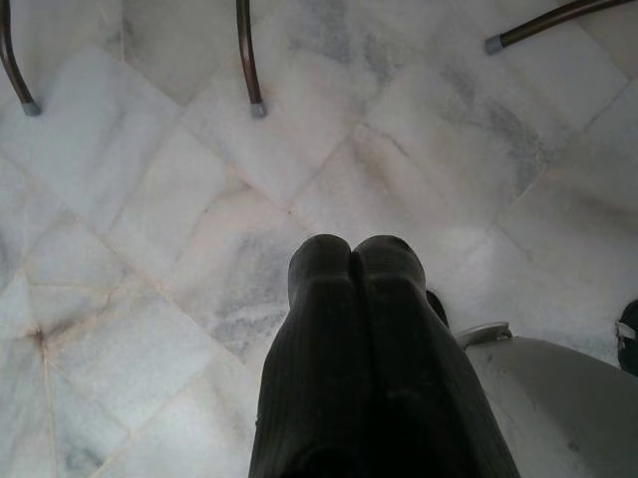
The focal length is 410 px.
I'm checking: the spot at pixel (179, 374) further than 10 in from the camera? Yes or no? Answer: yes
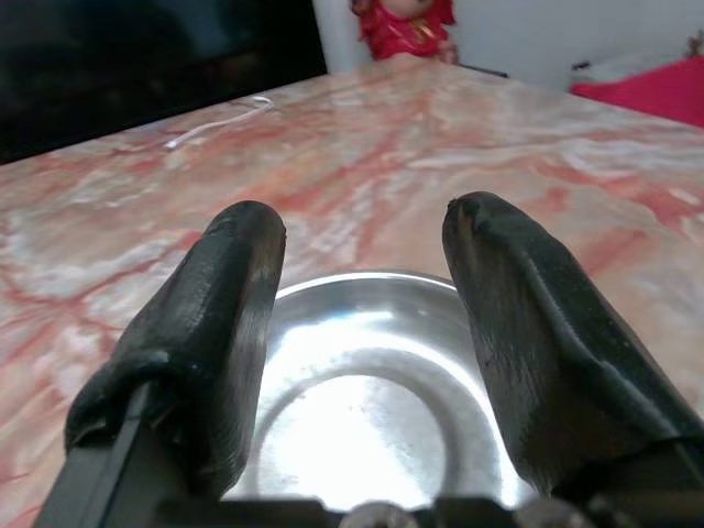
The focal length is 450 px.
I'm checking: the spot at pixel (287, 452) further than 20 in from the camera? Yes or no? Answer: no
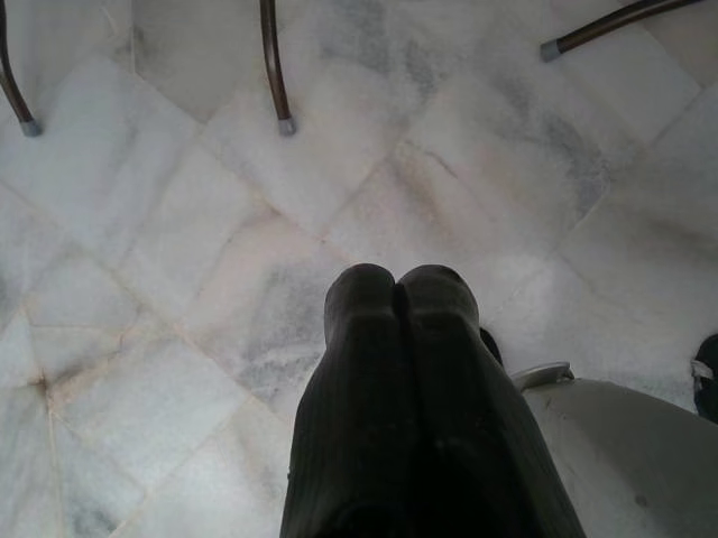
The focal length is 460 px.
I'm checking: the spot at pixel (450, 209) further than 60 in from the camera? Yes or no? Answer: no
